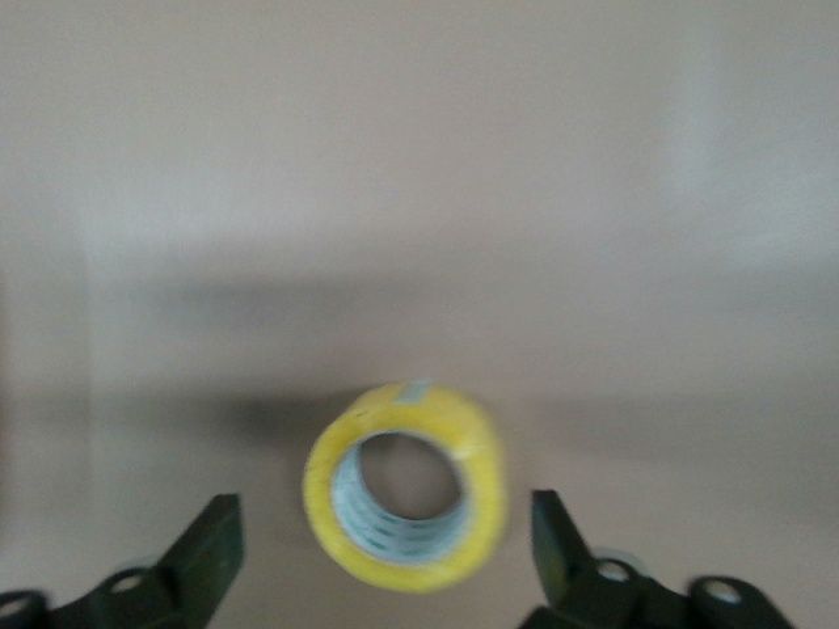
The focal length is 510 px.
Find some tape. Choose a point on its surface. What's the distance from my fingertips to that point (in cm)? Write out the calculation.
Where the fingertips would meet: at (389, 501), depth ~ 16.4 cm
Tape: at (391, 551), depth ~ 29.2 cm
Forward = object depth - fingertip depth = 29.2 - 16.4 = 12.8 cm
Right of the fingertips ~ -0.7 cm
Down from the fingertips ~ 7.6 cm
Distance = sqrt(forward**2 + right**2 + down**2) = sqrt(12.8**2 + (-0.7)**2 + 7.6**2) = 14.9 cm
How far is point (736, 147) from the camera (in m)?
0.272
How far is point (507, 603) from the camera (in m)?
0.316
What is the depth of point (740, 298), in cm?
28.0
